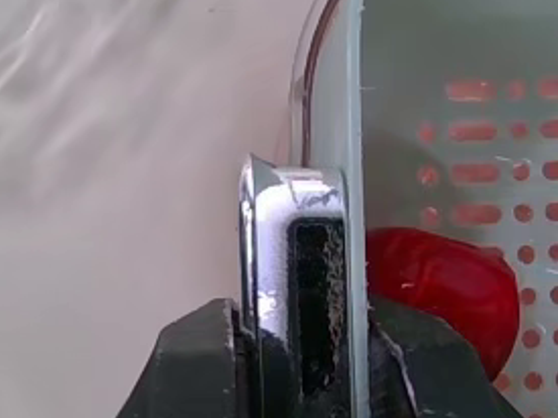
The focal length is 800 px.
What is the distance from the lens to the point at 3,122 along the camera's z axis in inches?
7.27

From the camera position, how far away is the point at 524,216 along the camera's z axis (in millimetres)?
159

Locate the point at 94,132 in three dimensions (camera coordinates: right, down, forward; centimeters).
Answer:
(-4.4, -1.8, 18.7)

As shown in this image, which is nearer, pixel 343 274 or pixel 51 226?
pixel 343 274

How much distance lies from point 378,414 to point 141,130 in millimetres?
127

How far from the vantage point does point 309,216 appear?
81mm

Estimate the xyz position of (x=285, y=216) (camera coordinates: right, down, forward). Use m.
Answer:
(0.000, 0.001, 0.081)

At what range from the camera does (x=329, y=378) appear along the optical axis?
77 millimetres

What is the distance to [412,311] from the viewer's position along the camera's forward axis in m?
0.082

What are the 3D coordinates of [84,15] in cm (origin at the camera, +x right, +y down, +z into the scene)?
(-4.6, -4.6, 18.8)

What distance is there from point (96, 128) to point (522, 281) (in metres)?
0.100

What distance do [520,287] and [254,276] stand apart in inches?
3.58

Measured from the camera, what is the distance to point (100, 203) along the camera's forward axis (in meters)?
0.185

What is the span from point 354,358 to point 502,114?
100 mm

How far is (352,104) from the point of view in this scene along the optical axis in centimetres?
8.2

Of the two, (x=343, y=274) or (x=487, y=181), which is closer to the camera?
(x=343, y=274)

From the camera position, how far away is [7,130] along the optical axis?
0.185 metres

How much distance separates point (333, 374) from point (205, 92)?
123mm

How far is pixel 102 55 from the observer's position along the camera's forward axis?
0.619ft
